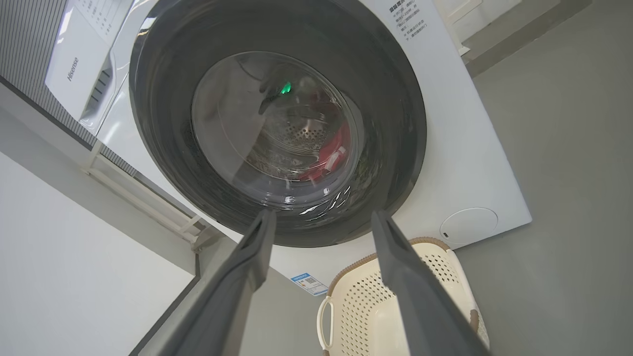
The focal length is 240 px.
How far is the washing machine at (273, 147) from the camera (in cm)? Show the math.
Physical span ≈ 69.0 cm
Opposite edges: (109, 147), (501, 147)
Span in the image = 501 − 109 = 392 px
Depth = focal length × physical span / span in the image = 240 × 69.0 / 392 = 42.2 cm
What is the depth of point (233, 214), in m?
0.49
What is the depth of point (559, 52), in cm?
69.3
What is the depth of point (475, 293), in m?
0.45
